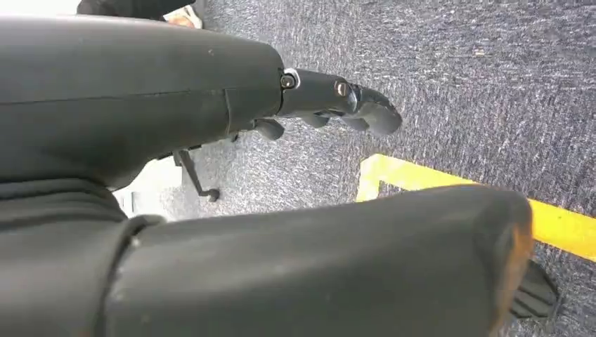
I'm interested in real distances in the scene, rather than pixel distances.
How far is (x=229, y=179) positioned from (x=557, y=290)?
947 millimetres

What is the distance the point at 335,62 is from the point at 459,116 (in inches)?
12.23

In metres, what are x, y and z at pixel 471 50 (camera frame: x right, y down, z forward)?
(0.272, -0.188, 0.472)

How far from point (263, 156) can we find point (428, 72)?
0.545 metres

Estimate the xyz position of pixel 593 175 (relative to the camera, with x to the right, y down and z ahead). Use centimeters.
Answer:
(36.8, 0.7, 37.5)

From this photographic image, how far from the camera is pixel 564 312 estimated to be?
410 millimetres

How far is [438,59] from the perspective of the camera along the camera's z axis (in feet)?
1.681

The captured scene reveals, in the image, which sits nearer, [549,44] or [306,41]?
[549,44]

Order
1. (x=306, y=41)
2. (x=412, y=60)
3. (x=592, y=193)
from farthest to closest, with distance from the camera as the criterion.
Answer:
(x=306, y=41) → (x=412, y=60) → (x=592, y=193)

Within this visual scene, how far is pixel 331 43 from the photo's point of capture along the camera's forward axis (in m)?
0.697

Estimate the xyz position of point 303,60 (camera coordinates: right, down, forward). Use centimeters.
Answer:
(1.8, -28.1, 77.5)

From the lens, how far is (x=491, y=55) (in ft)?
1.480

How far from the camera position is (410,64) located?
1.810 feet

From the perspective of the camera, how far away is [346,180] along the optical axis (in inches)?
27.19

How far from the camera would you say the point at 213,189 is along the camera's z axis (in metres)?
1.228

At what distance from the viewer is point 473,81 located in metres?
0.472

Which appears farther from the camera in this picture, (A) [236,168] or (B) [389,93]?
(A) [236,168]

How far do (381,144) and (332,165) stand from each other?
14.8 cm

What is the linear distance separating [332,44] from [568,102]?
0.453 metres

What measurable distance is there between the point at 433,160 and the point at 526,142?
0.451 feet

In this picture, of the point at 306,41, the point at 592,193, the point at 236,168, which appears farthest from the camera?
the point at 236,168

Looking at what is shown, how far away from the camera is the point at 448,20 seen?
0.495 m

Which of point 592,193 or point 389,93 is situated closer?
point 592,193
